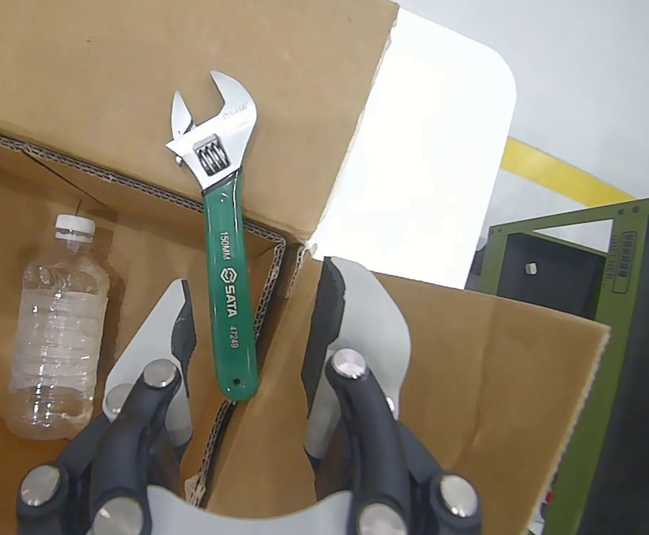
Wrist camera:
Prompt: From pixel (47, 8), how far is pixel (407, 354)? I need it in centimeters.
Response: 20.4 cm.

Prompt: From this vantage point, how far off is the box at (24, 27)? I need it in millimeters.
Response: 133 mm.

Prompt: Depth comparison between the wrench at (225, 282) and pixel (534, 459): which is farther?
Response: The wrench at (225, 282).

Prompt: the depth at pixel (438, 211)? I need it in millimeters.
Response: 383 mm.

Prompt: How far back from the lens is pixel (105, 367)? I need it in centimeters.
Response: 28.8 cm.

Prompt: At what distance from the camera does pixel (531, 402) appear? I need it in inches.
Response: 3.9 in.

